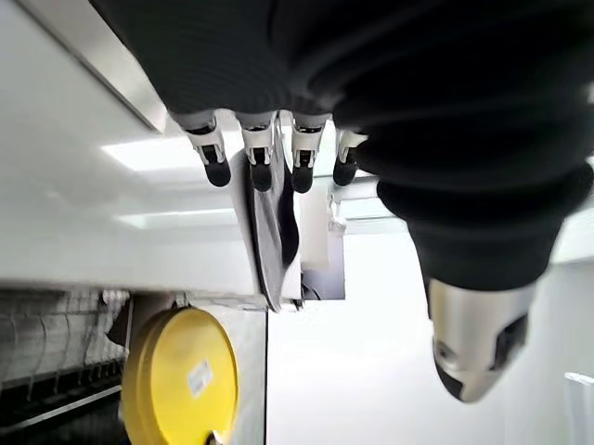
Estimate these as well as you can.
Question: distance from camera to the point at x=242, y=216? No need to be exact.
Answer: 0.27 metres.

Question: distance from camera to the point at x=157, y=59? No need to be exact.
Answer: 0.07 metres.

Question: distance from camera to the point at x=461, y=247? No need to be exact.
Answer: 0.07 metres.

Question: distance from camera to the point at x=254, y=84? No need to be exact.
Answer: 0.07 metres.

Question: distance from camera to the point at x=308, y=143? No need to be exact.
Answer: 0.14 metres.

